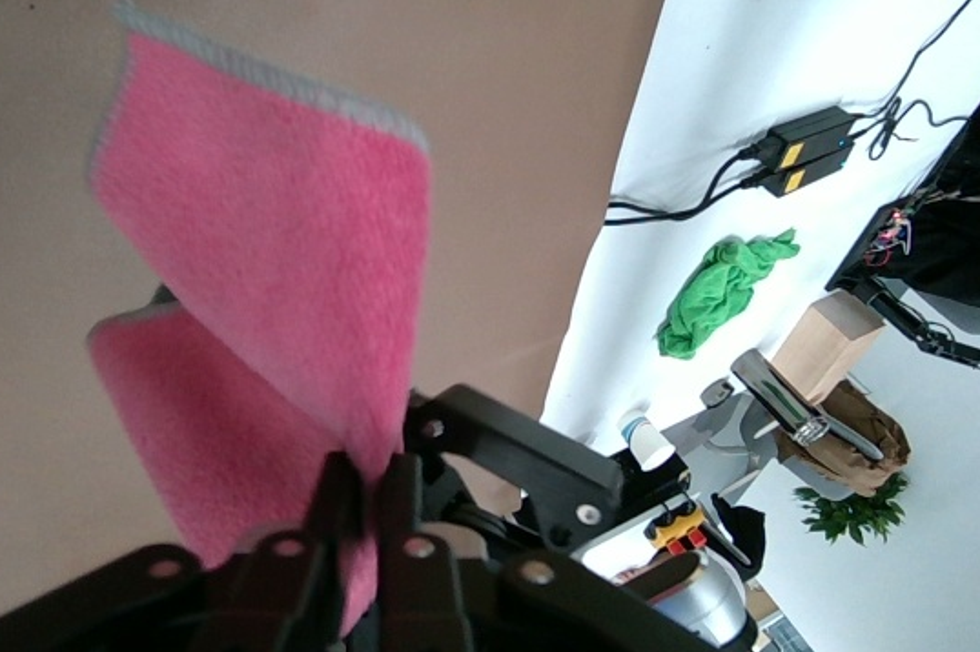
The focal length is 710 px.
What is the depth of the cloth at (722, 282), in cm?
103.0
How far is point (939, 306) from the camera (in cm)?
125.2
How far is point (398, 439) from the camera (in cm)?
15.3
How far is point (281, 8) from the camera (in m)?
0.41
